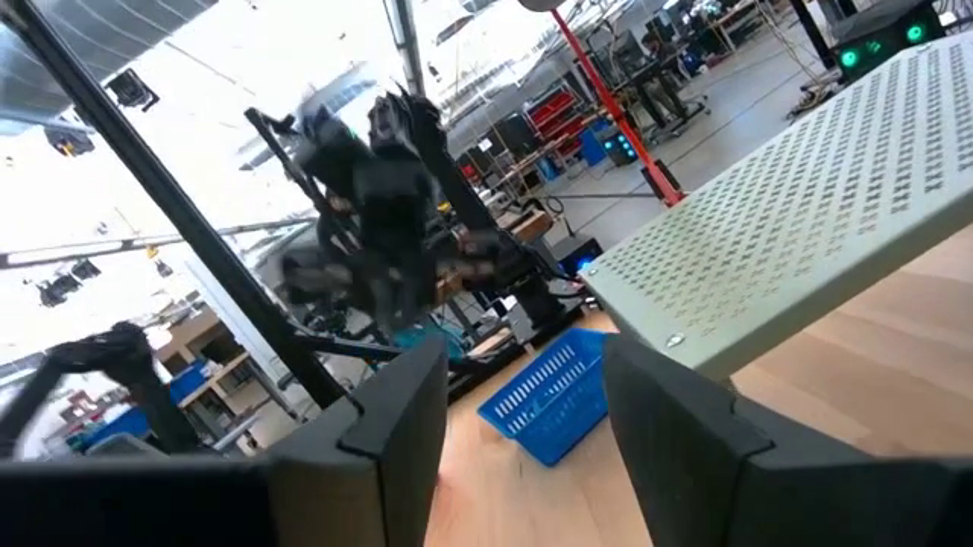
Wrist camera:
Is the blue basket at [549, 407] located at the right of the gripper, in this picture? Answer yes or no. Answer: Yes
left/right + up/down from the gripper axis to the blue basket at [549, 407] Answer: Right: 51 millimeters, down: 234 millimeters
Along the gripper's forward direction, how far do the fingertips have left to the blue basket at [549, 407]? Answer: 300 millimeters
